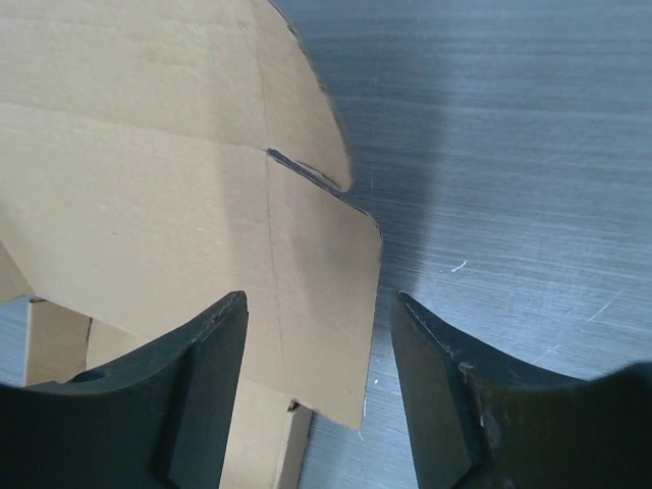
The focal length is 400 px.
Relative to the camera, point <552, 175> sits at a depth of 10.0 inches.
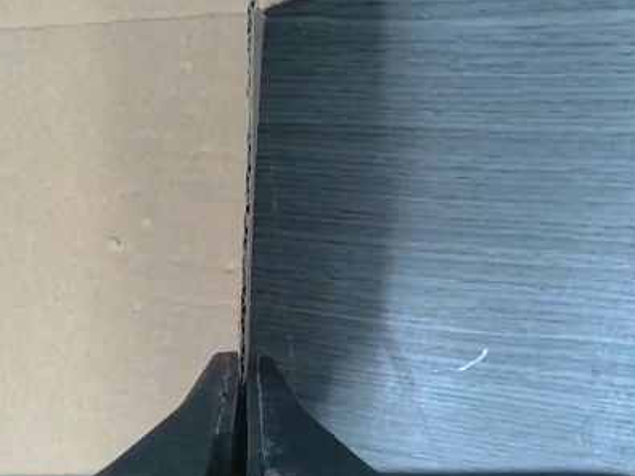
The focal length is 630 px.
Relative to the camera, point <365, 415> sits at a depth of 9.2 inches.
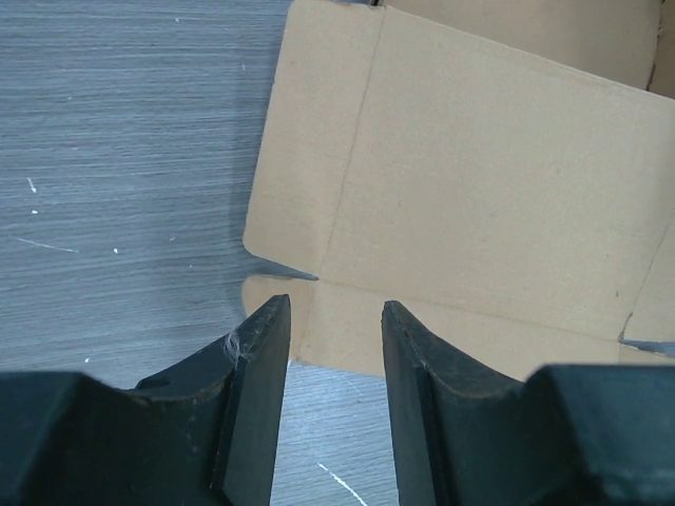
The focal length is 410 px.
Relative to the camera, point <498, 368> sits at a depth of 12.2 inches.
